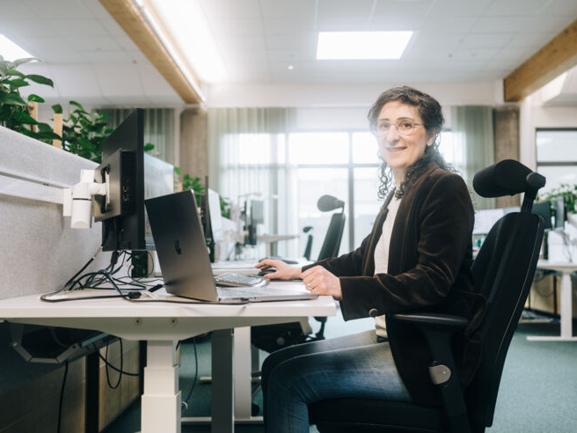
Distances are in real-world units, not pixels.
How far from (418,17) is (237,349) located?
3.84 m

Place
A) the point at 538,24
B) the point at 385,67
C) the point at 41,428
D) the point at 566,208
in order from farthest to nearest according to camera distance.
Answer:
the point at 385,67, the point at 538,24, the point at 566,208, the point at 41,428

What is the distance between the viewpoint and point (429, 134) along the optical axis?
3.86ft

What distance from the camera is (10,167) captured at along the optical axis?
43.1 inches

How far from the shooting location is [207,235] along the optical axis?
2322 millimetres

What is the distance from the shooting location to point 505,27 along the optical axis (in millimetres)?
4495

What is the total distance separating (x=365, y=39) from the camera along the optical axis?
484cm

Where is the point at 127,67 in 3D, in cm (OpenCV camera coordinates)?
(-209, -193, 565)

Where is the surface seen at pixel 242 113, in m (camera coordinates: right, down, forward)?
(-0.66, -1.49, 6.23)

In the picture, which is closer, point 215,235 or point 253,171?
point 215,235

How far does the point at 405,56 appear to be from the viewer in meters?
5.23

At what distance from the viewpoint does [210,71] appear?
585 centimetres

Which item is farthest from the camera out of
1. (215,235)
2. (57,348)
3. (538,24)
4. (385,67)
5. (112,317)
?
(385,67)

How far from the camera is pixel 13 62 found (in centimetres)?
135

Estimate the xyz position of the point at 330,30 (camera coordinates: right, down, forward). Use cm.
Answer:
(45, -199, 461)

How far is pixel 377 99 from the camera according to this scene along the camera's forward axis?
1.24 m

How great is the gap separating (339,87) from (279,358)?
567 cm

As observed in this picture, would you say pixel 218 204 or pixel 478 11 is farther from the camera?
pixel 478 11

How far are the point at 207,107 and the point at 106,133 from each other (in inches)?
158

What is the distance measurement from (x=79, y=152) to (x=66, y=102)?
4.61m

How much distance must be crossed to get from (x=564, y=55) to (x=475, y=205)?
4.57 meters

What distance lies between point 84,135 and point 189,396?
57.9 inches

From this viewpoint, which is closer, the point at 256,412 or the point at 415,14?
the point at 256,412
